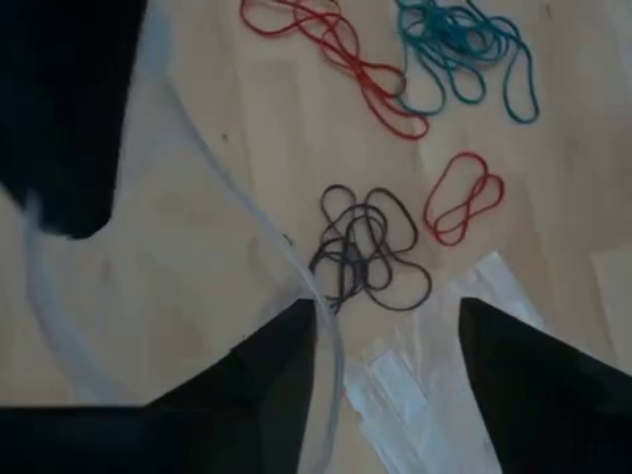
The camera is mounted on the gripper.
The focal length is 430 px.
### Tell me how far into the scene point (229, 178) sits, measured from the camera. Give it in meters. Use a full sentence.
As far as I can tell, point (229, 178) is 0.307m from the camera.

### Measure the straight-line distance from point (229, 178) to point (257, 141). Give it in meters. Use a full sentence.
Measured point to point, point (229, 178) and point (257, 141) are 0.034m apart.

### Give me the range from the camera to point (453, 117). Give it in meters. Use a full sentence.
The z-distance from the camera to point (453, 117) is 0.336m.

